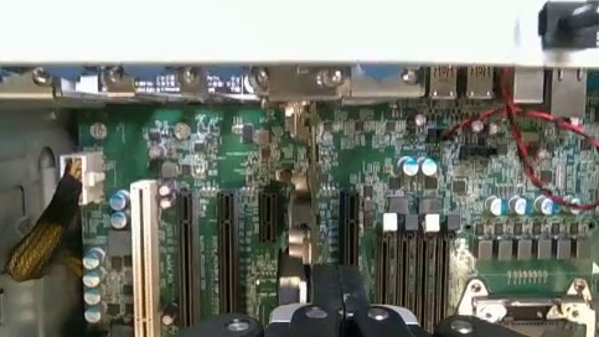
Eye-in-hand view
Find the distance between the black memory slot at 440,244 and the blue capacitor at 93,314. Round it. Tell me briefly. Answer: Close to 0.18 m.
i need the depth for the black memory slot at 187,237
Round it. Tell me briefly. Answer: Approximately 0.24 m.
